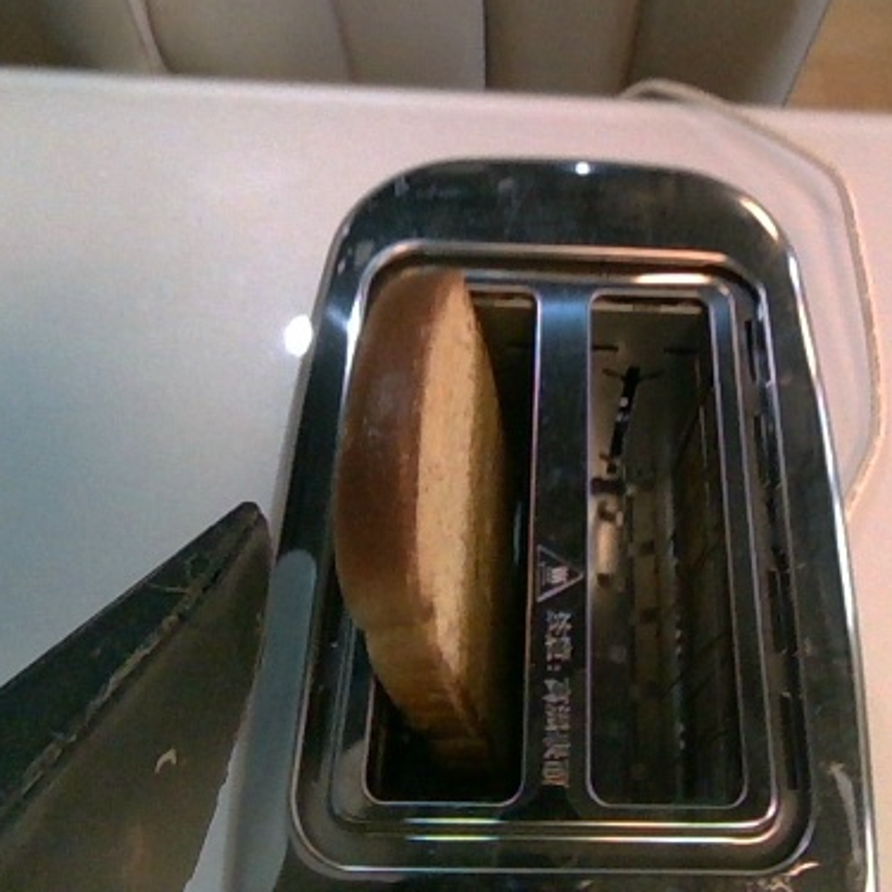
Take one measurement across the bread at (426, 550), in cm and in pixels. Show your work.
True size ≈ 13.2 cm
Endpoints: (421, 267), (430, 750)
Size in the image = √((430 − 421)² + (750 − 267)²) = 483 px
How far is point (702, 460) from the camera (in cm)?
30.3
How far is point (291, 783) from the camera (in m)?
0.218
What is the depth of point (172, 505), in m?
0.453
